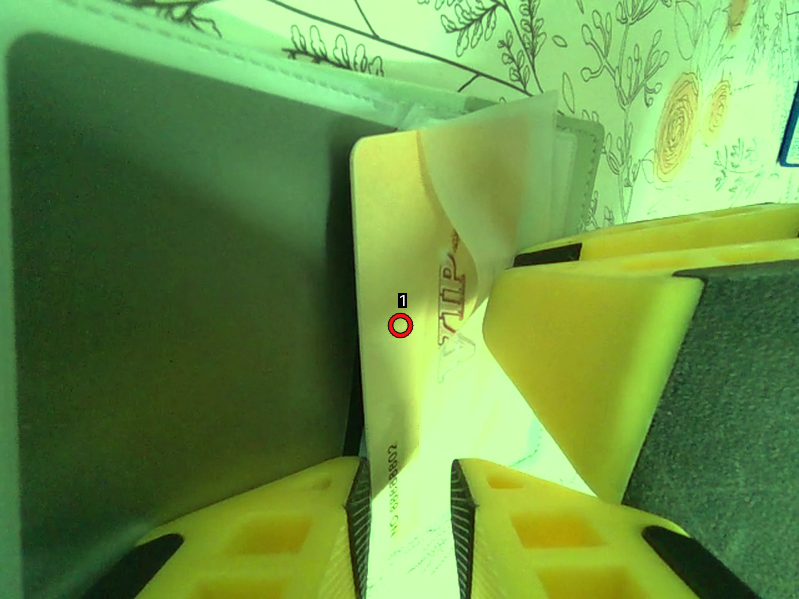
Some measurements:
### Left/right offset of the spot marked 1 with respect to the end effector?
left by 0.1 inches

